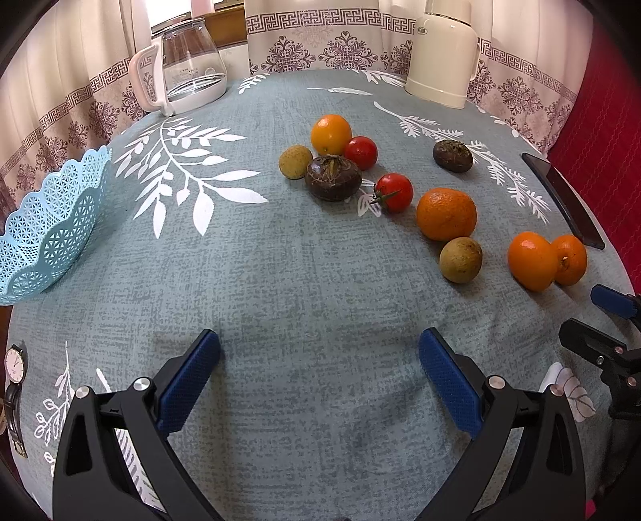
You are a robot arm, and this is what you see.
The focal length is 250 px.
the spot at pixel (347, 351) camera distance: 10.7 cm
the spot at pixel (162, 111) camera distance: 33.6 cm
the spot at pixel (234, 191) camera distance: 18.2 cm
